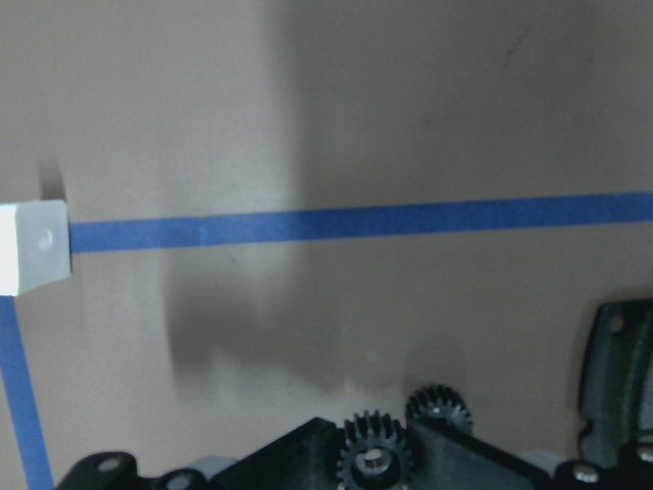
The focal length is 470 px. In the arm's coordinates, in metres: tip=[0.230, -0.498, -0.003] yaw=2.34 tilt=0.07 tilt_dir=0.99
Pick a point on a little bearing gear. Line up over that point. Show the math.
Little bearing gear: pixel (374, 461)
Where the gripper would land: (365, 416)
Error right in the picture ≈ 0.000 m
Error up in the picture ≈ 0.000 m
Picture right, in the arm's axes = (cos(yaw), sin(yaw)) = (cos(2.34), sin(2.34)) = (-0.696, 0.718)
Picture up, in the arm's axes = (-sin(yaw), cos(yaw)) = (-0.718, -0.696)
Move = error right × picture right + error up × picture up = 0.000 × (-0.696, 0.718) + 0.000 × (-0.718, -0.696) = (0.000, 0.000) m
Goal = tip + move = (0.230, -0.498) + (0.000, 0.000) = (0.230, -0.498) m
Length of the move = √(0.000² + 0.000²) = 0.000 m
Already lined up (within 0.02 m)? 0.000 < 0.02, so yes
